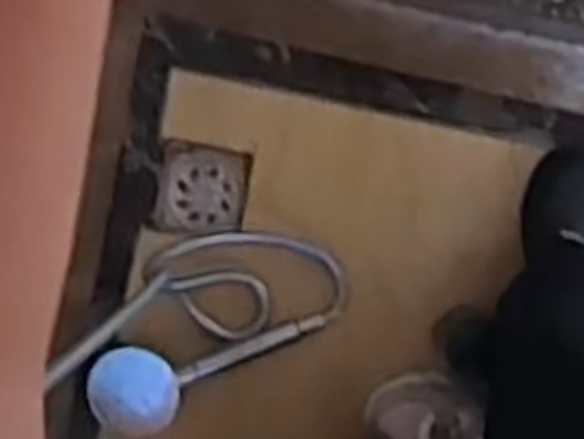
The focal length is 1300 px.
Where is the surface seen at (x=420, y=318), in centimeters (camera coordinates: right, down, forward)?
(13.8, 10.5, 138.2)

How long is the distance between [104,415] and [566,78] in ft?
2.004

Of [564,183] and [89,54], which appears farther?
[564,183]

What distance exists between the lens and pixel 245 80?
1398 mm

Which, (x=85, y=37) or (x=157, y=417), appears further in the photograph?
(x=157, y=417)

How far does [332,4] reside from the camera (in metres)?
1.349

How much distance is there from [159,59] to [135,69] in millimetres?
34

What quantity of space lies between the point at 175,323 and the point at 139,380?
0.076 m

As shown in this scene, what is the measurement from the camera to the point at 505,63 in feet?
4.557

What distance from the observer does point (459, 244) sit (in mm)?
1381

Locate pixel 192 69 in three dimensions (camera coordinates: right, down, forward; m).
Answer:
(-0.105, -0.159, 1.383)

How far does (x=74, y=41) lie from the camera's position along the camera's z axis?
335 millimetres

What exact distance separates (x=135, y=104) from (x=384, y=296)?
1.092 ft

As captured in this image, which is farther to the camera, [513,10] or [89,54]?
[513,10]

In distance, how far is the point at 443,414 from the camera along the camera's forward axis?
1.327 metres

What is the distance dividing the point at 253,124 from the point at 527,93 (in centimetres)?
29.7

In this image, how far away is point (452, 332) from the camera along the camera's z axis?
1279 millimetres

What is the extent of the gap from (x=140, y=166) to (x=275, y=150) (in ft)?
0.478

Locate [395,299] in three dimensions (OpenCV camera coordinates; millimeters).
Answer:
(110, 86, 1383)

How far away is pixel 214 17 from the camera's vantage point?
1.377m

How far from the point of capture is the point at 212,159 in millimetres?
1394
